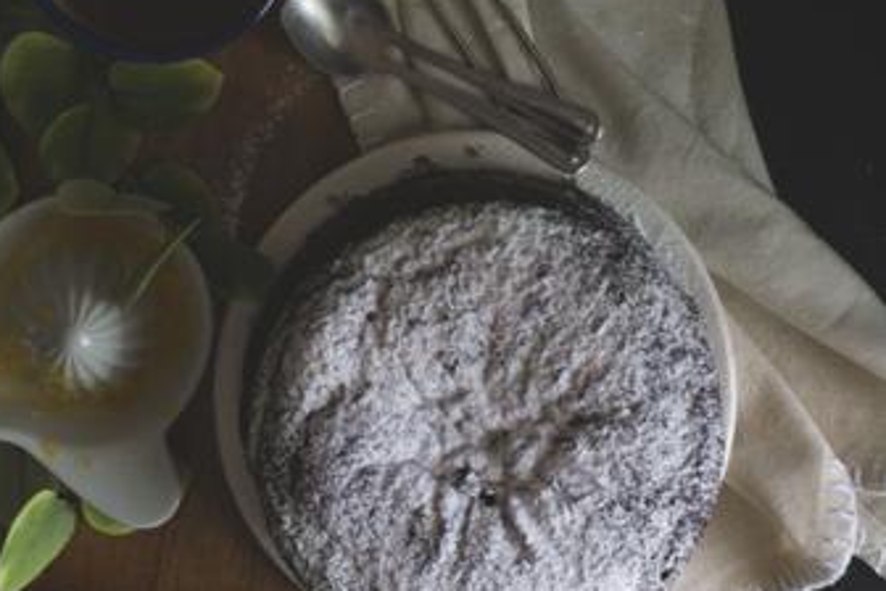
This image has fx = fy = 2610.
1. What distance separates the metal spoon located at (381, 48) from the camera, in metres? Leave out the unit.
0.969
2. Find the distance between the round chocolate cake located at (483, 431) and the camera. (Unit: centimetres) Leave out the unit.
90.7
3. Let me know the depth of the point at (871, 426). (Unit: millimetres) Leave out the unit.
978
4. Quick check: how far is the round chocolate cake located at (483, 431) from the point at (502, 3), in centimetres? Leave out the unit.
16.4
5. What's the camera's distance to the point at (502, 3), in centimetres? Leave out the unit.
98.0
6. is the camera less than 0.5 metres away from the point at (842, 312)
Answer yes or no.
No.
